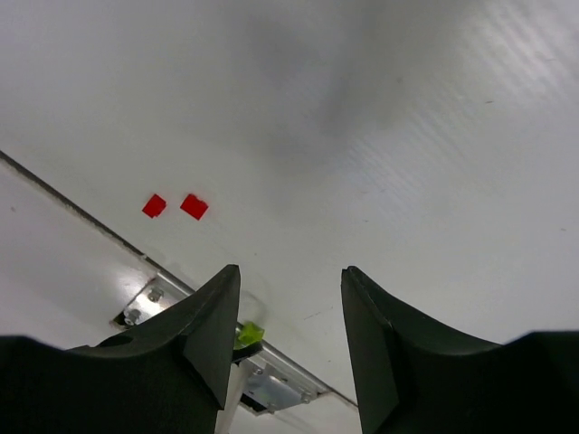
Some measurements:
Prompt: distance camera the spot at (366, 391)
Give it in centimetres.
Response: Maybe 10.0 centimetres.

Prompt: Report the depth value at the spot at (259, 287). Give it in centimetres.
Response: Maybe 28.6 centimetres.

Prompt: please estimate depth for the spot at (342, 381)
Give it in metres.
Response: It's roughly 0.342 metres from the lens.

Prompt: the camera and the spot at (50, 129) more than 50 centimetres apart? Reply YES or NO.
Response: NO.

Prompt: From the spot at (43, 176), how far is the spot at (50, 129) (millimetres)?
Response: The distance is about 49 millimetres.

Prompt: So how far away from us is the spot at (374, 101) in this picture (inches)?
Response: I'd say 6.8 inches.

